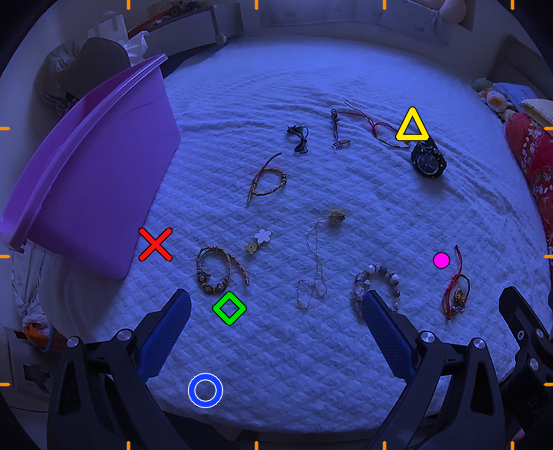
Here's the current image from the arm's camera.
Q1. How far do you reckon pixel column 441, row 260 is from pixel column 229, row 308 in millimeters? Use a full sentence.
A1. A straight line from pixel column 441, row 260 to pixel column 229, row 308 would be 277 mm long.

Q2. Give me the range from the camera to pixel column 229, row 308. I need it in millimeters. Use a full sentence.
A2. Seen from the camera, pixel column 229, row 308 lies at a depth of 218 mm.

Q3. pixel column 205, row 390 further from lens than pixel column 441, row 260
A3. No.

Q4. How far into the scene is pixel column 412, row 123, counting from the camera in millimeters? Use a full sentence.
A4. Pixel column 412, row 123 lies at roughly 356 mm from the camera.

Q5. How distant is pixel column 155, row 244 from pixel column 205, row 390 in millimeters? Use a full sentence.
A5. From pixel column 205, row 390 to pixel column 155, row 244 it is 202 mm.

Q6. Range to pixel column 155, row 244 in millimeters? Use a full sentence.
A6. The camera's distance to pixel column 155, row 244 comes out to 263 mm.

